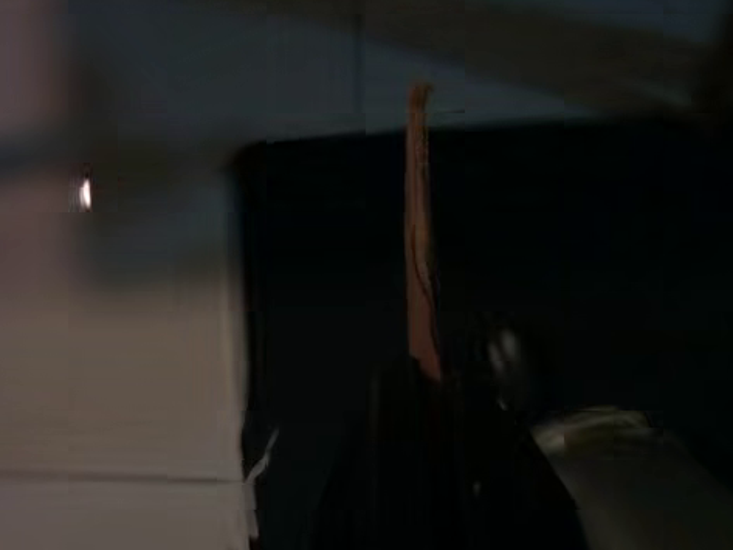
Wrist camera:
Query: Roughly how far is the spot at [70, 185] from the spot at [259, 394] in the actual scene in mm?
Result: Around 340 mm.
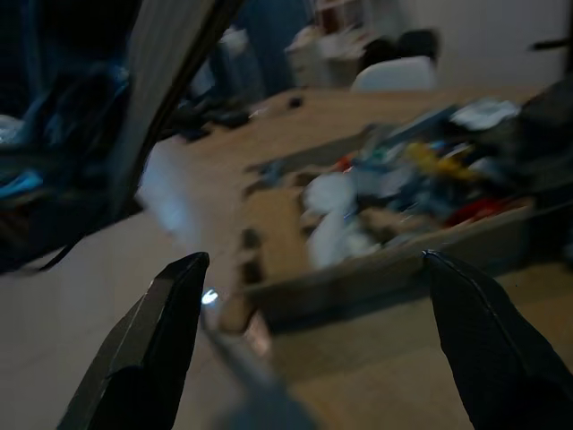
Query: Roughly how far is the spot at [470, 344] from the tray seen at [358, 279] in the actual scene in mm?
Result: Around 165 mm.
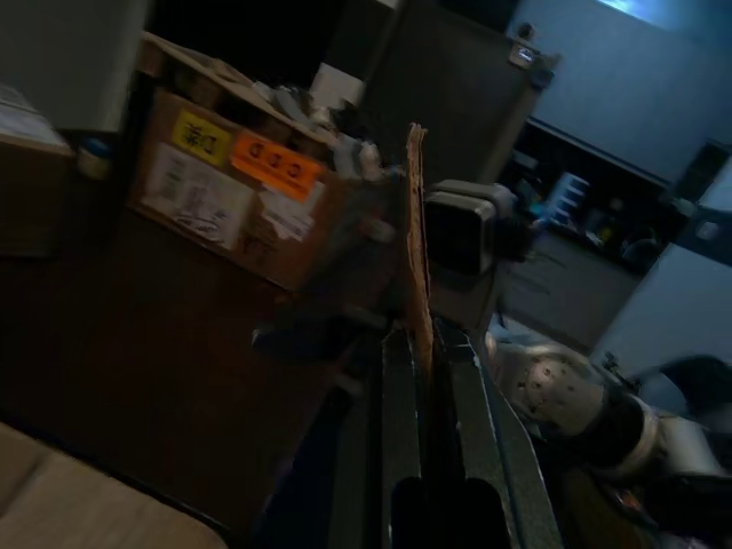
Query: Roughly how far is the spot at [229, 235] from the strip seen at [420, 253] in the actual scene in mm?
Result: Around 621 mm.
